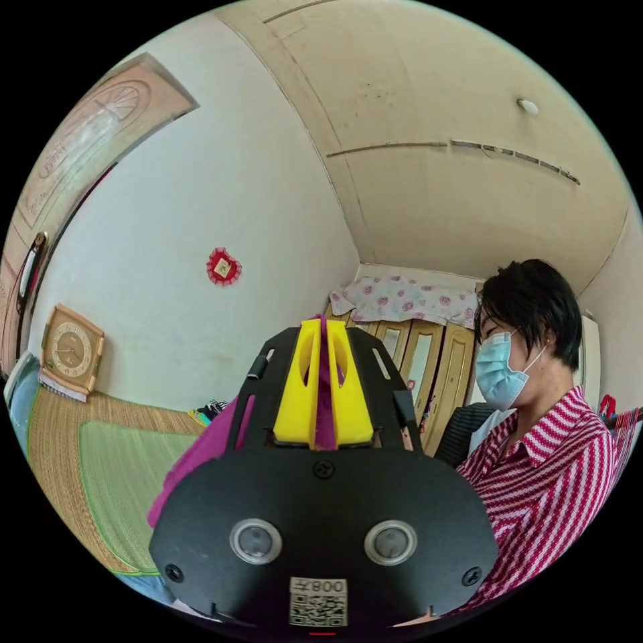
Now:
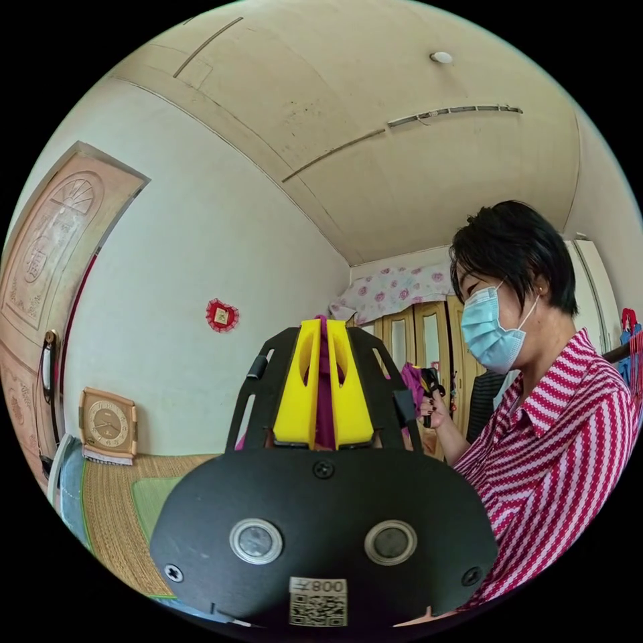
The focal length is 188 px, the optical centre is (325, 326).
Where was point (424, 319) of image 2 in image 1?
[419, 336]
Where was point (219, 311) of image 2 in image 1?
[222, 261]
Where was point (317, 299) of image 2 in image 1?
[320, 284]
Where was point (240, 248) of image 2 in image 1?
[265, 205]
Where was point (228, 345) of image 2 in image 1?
[220, 300]
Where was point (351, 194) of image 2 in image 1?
[389, 193]
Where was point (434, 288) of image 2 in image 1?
[438, 310]
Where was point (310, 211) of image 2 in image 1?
[342, 196]
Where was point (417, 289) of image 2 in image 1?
[422, 306]
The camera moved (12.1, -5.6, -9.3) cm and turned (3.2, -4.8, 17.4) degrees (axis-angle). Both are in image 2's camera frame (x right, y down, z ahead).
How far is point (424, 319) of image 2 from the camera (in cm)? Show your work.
Same point in image 1: (419, 336)
Lens distortion: too large to triangulate
Depth ≈ 230.1 cm
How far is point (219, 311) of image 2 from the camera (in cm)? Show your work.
Same point in image 1: (222, 261)
Lens distortion: too large to triangulate
Depth ≈ 152.6 cm
